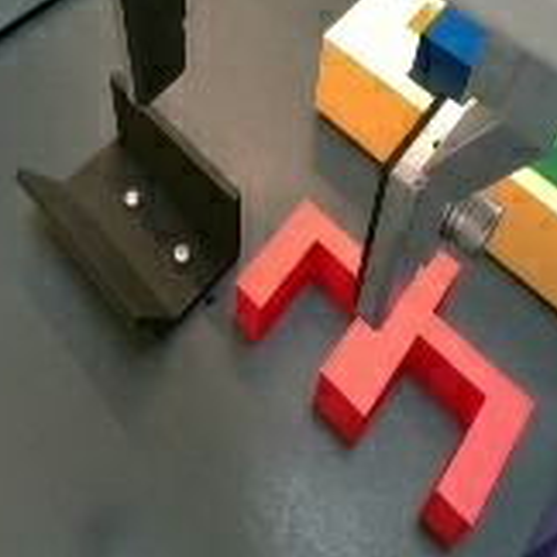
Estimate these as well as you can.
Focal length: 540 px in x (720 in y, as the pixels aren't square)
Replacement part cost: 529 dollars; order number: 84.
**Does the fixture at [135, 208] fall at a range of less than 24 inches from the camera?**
yes

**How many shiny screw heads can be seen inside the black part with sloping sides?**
There are two shiny screw heads.

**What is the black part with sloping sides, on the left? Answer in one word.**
Fixture

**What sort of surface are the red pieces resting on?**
They are on a smooth, dark grey surface.

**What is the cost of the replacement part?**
529 dollars

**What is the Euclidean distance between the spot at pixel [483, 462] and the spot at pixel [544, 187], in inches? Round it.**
~5 inches

